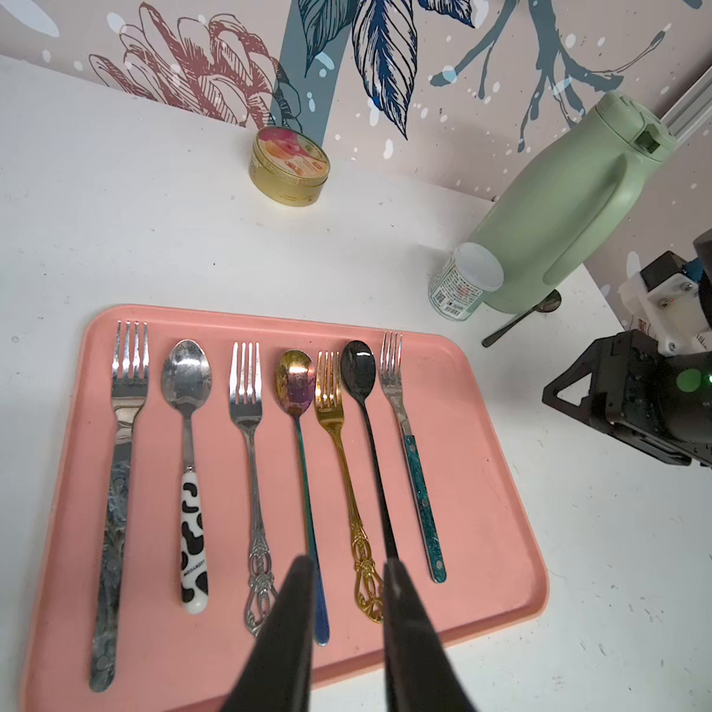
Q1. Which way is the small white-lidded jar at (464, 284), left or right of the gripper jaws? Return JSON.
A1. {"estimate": "right"}

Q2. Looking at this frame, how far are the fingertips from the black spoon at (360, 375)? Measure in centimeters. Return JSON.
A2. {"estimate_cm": 29.1}

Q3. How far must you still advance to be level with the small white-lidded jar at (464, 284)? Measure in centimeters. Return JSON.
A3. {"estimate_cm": 39.4}

